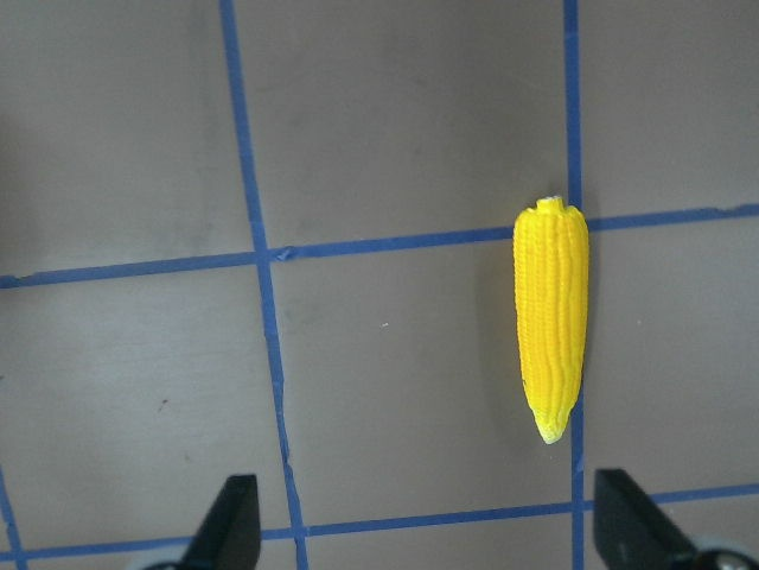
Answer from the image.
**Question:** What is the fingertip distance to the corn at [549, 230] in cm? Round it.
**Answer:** 25 centimetres

